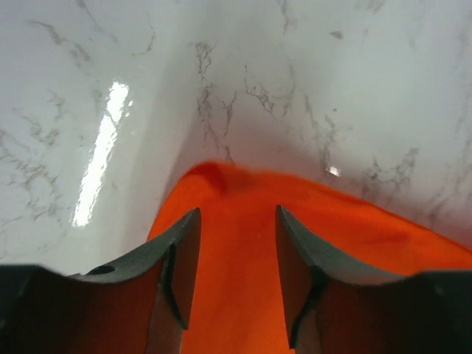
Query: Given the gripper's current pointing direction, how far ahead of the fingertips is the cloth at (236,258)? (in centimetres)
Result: 3 centimetres in the pointing direction.
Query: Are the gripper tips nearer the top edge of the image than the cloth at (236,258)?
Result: Yes.
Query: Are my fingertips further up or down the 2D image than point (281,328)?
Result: In the 2D image, the fingertips appear further up.
